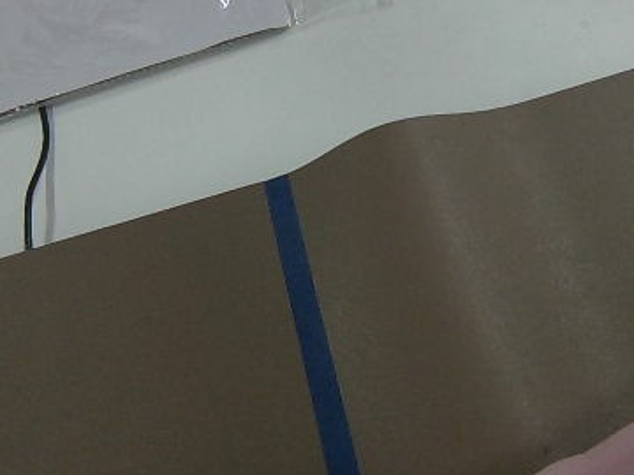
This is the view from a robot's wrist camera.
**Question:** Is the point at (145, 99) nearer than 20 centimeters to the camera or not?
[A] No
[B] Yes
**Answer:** A

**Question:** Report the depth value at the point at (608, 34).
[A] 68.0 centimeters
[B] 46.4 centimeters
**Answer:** B

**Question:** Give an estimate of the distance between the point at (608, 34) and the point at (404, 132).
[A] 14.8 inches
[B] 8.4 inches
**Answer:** B

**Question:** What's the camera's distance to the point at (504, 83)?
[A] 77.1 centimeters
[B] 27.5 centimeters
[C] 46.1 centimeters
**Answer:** C

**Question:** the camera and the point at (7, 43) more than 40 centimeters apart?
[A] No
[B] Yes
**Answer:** B

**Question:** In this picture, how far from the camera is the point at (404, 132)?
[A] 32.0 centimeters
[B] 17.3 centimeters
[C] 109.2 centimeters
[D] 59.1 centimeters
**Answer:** A

